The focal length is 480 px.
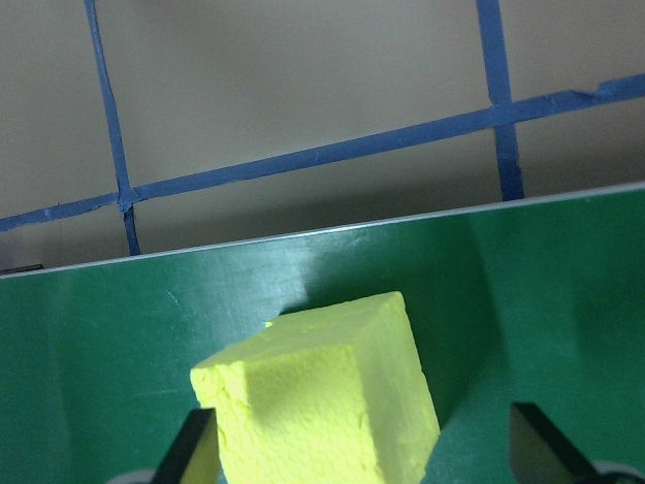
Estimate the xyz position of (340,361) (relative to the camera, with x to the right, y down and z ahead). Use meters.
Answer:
(0.005, 0.035, 0.138)

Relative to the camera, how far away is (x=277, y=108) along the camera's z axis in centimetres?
27.6

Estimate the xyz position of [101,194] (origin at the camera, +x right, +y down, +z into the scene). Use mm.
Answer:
(-155, -33, 336)

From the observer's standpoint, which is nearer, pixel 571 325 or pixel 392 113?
pixel 571 325

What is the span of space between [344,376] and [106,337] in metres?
0.165

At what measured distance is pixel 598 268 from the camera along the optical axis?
0.527 ft

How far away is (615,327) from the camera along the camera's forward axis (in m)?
0.161

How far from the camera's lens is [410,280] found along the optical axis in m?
0.186

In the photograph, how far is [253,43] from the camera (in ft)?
0.909

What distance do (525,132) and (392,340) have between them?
0.423ft

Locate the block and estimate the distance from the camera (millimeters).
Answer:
(322,410), 142 millimeters

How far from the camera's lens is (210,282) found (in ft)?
0.727

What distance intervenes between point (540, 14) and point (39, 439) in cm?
35.1

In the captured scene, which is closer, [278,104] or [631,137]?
[631,137]

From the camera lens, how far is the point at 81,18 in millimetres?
324

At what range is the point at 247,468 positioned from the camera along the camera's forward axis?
15.4 centimetres

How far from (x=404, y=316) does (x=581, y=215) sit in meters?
0.071

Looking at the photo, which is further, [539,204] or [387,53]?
[387,53]
